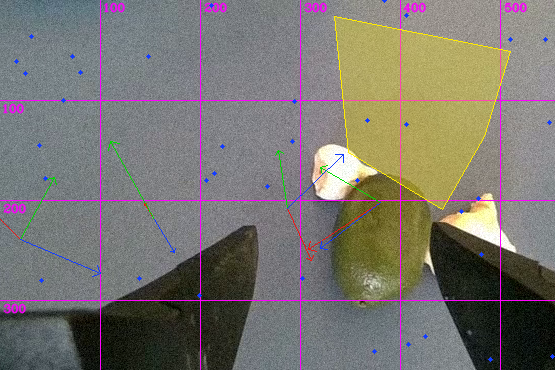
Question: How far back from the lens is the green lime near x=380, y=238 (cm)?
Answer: about 16 cm

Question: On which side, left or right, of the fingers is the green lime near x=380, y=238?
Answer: right

